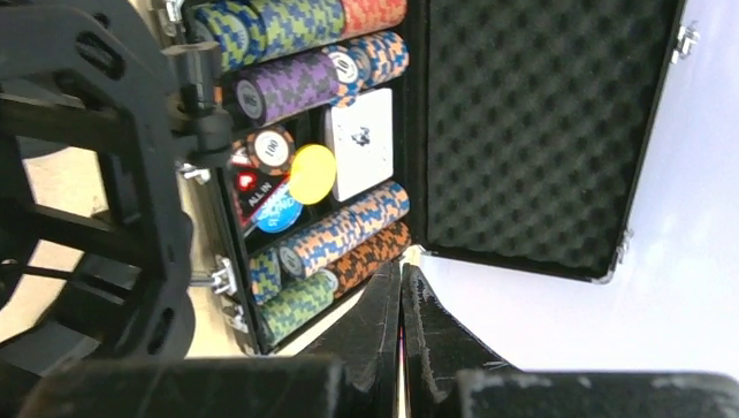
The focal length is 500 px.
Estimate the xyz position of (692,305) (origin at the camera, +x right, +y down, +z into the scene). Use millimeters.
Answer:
(324, 97, 476)

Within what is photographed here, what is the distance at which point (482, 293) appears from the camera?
64.0cm

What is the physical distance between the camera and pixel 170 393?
40 millimetres

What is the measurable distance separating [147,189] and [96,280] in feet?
0.153

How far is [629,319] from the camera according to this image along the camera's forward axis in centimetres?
52.4

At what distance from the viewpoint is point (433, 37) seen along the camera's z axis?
444 mm

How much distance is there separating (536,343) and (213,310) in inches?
15.66

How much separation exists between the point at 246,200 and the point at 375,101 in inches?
5.64

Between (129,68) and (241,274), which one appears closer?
(129,68)

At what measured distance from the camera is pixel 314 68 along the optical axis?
0.362 metres

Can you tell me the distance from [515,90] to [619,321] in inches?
11.39

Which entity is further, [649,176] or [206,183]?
[649,176]

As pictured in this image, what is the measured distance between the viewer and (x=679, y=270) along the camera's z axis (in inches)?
18.65

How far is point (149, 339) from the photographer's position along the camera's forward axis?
4.79 inches

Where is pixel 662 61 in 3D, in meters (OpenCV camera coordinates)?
(0.229, -0.116, 0.374)

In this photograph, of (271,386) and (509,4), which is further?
(509,4)

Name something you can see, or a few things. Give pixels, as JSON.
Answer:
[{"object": "mount", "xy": [58, 149]}]

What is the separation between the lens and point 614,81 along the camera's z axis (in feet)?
1.313
